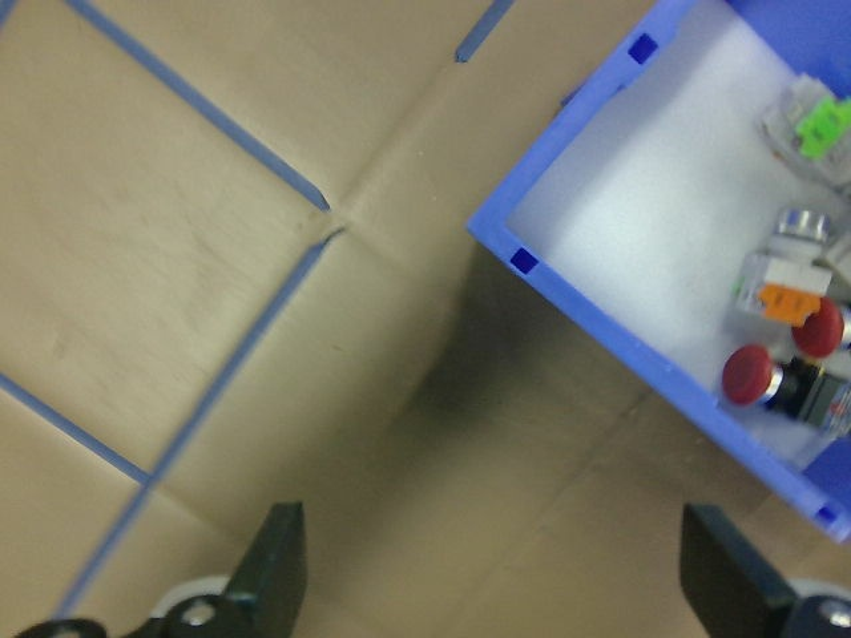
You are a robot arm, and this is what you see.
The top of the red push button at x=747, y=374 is 6.5 cm above the tabletop.
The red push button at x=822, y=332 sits 34.9 cm from the camera.
